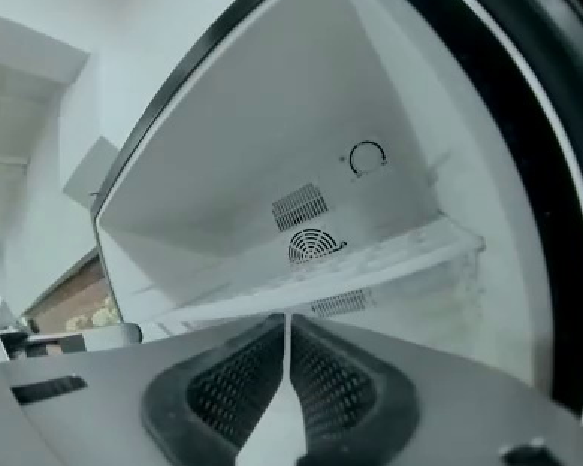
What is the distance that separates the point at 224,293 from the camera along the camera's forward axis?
38.2cm

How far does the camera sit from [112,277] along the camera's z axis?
24.3 cm

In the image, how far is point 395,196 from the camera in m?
0.257

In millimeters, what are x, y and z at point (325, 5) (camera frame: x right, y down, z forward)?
(18, -116, 82)

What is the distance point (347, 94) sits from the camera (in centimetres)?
16.9

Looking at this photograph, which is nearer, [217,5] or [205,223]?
[205,223]

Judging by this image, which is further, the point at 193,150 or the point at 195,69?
the point at 193,150

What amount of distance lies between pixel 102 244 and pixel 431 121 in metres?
0.359

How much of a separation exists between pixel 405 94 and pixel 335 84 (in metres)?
0.067

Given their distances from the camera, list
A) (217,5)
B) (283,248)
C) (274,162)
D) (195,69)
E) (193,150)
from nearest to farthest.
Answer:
(195,69), (193,150), (274,162), (283,248), (217,5)

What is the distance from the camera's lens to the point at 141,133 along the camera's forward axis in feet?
0.489

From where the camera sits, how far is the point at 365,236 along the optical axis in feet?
0.930

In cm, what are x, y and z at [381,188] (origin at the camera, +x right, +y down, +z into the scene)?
(11.2, -5.3, 26.4)

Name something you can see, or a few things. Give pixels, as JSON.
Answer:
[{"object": "shelf", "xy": [331, 278]}]

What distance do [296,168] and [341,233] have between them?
0.109m

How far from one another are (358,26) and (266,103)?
8.4 cm

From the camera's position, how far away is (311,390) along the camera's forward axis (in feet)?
0.303

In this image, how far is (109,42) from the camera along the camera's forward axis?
0.684 metres
